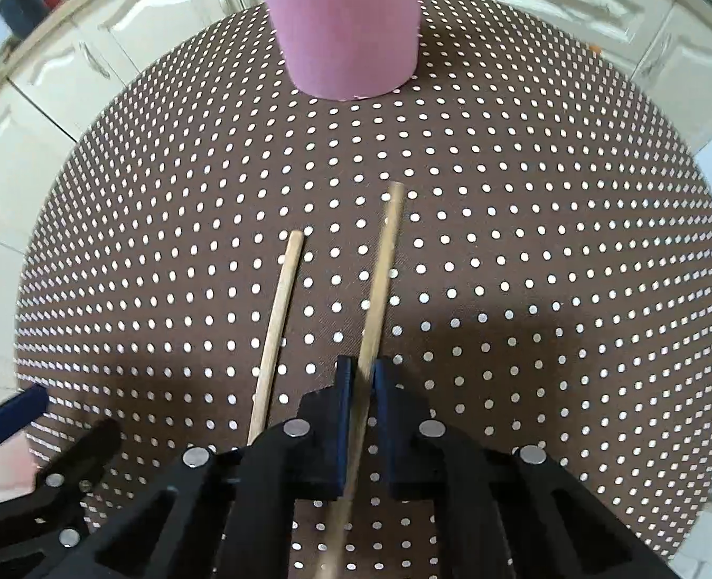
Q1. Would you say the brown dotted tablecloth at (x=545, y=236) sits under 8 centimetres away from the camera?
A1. Nope

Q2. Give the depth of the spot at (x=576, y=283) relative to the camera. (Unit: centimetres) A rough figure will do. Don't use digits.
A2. Twelve centimetres

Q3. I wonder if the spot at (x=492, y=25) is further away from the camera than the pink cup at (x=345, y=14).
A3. Yep

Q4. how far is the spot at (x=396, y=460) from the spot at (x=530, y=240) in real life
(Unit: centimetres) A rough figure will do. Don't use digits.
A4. Eleven centimetres

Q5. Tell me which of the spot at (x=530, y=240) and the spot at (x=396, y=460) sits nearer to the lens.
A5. The spot at (x=396, y=460)

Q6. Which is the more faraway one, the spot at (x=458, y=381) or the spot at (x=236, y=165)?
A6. The spot at (x=236, y=165)

